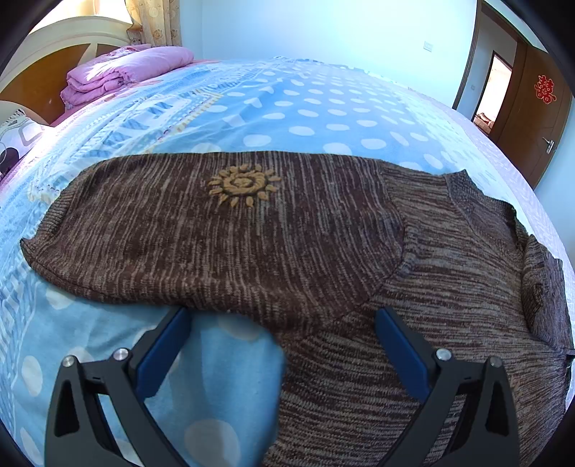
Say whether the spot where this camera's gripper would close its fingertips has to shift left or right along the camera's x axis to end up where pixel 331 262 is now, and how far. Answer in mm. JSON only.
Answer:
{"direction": "right", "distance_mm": 29}

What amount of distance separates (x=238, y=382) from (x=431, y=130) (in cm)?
45.7

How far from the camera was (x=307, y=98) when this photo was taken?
318 mm

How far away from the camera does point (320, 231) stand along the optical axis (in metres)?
0.135

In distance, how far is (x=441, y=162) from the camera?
0.712 feet

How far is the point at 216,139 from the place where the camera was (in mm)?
205

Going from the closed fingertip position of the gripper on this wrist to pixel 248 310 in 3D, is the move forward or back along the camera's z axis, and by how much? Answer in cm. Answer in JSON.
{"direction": "back", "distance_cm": 3.6}

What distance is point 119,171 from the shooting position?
0.158 m

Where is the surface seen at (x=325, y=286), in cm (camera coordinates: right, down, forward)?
(2.3, 2.2, 11.1)

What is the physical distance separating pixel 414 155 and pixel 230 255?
0.245m

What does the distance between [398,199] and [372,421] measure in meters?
0.157

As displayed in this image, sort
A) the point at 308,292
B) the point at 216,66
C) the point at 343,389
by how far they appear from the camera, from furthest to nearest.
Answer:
the point at 216,66, the point at 308,292, the point at 343,389

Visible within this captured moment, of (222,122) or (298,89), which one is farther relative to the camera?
(298,89)

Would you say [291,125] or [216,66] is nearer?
[291,125]

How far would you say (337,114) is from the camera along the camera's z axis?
0.911 feet

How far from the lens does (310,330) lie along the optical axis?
0.094 metres

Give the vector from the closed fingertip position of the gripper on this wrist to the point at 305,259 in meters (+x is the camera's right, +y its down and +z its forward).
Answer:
(0.014, -0.027, -0.008)

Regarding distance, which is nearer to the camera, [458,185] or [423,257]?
[423,257]

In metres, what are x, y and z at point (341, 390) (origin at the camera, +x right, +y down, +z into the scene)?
(0.027, 0.065, 0.079)

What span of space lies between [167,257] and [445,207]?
224 mm

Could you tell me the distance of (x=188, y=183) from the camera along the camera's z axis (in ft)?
0.515

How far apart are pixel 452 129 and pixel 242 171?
0.556 metres

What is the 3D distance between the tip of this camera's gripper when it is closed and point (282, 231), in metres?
0.043

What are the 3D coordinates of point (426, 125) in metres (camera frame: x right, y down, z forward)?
(0.284, -0.233, 0.313)

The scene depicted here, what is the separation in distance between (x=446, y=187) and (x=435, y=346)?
0.533ft

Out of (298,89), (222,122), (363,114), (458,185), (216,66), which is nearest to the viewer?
(458,185)

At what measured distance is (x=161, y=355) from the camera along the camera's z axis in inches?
2.78
